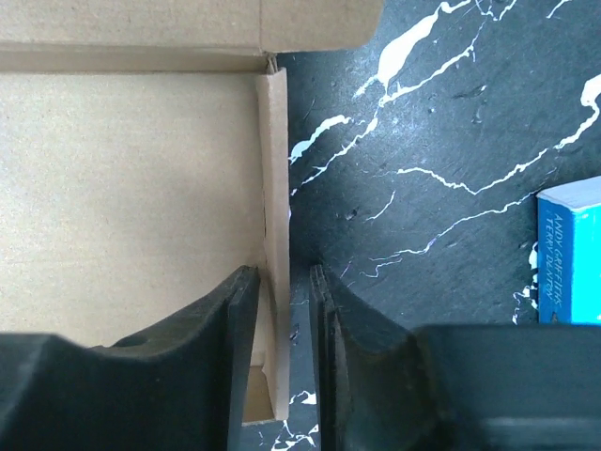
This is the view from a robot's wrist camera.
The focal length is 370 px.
Question: How far into the scene is the blue colourfully printed box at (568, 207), counting from the camera?
Answer: 12.6 centimeters

Question: Does the blue colourfully printed box appear on the right-hand side relative to the gripper?
Answer: yep

